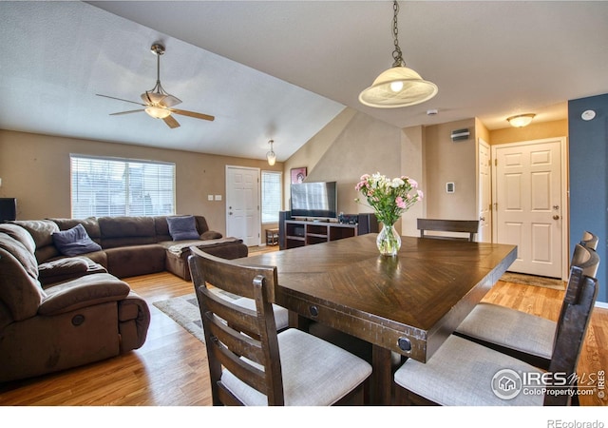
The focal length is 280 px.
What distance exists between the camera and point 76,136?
4.78 m

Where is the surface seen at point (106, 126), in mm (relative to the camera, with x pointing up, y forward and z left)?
(1469, 4648, 3296)

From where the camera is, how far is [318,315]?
950 mm

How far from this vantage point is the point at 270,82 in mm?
4543

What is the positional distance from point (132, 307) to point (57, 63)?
3.14 m

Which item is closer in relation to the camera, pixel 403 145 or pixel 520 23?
pixel 520 23

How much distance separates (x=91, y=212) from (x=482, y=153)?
656 cm

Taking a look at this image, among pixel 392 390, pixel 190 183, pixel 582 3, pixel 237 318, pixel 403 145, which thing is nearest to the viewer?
pixel 237 318

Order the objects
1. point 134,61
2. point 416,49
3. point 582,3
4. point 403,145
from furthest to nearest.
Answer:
point 403,145 → point 134,61 → point 416,49 → point 582,3

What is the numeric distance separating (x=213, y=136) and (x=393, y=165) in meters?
3.63

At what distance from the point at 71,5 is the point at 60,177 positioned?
10.1 feet

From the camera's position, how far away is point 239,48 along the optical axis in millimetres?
2154

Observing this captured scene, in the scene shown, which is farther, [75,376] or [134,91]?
[134,91]

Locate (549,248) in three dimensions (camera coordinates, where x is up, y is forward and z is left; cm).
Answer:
(-49, 396, -350)

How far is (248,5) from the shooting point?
168cm

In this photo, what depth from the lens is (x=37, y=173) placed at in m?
4.47

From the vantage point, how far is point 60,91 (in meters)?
3.73

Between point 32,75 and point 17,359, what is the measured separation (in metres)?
3.41

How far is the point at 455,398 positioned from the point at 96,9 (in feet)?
13.3

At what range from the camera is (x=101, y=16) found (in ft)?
9.21

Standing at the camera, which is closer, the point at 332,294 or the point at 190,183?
the point at 332,294

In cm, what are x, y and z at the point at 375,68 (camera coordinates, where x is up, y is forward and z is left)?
(130, 248, -64)

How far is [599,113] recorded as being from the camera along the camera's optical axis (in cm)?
306
